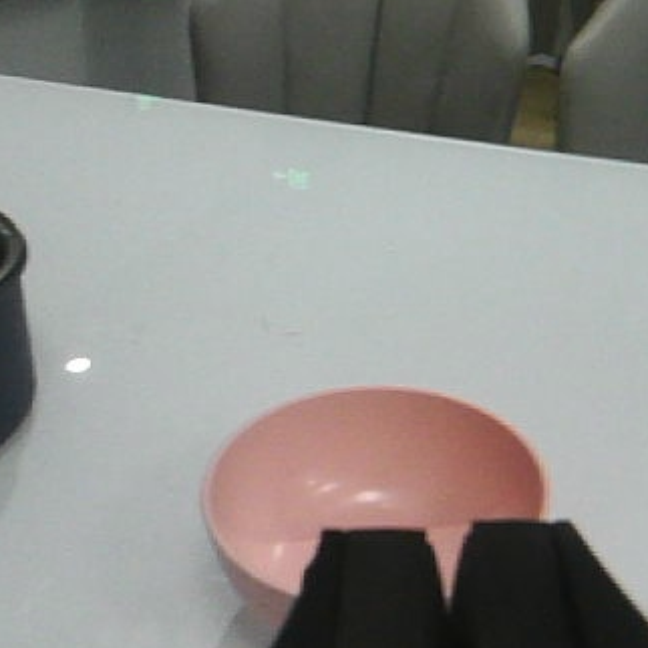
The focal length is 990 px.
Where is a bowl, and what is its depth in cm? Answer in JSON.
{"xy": [365, 457], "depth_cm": 43.9}
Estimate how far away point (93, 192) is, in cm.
78.3
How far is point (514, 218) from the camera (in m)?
0.774
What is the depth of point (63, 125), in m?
0.919
